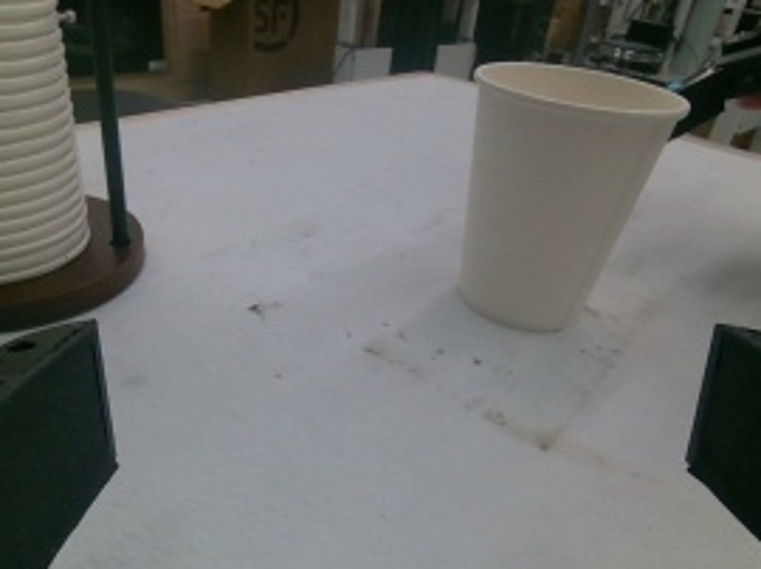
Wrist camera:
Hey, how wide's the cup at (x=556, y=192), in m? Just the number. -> 0.06
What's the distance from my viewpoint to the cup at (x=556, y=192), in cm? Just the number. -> 21
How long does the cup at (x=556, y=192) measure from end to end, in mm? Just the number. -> 107
